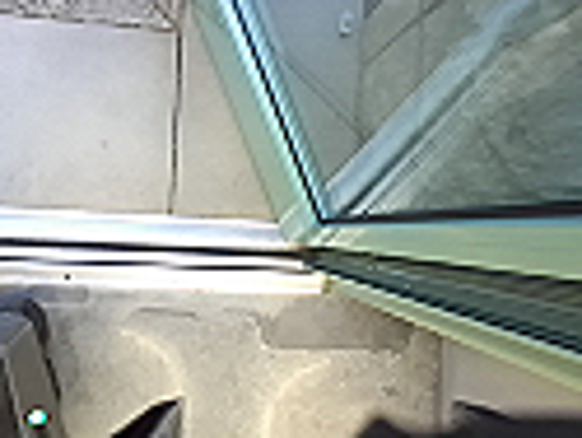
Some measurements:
camera range to pixel [165, 225] (mm)	1094
camera range to the metal threshold at [137, 267] (mm)	1084
camera range to pixel [11, 277] (mm)	1011
